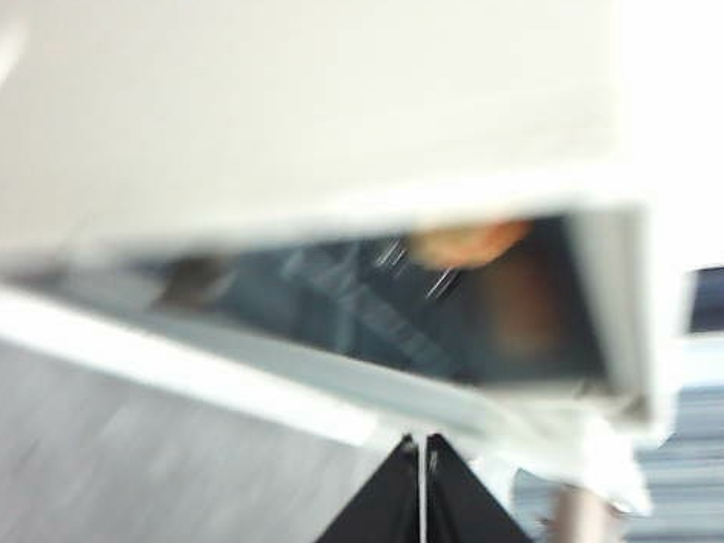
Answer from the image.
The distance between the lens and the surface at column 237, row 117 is 138 mm.
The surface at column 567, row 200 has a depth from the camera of 116 mm.
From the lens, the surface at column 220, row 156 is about 137 mm away.
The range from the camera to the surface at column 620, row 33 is 112 mm.
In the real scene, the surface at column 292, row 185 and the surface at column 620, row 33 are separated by 62 mm, point to point.
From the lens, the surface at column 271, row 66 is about 139 mm away.
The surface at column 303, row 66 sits 136 mm from the camera.
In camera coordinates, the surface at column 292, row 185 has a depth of 129 mm.
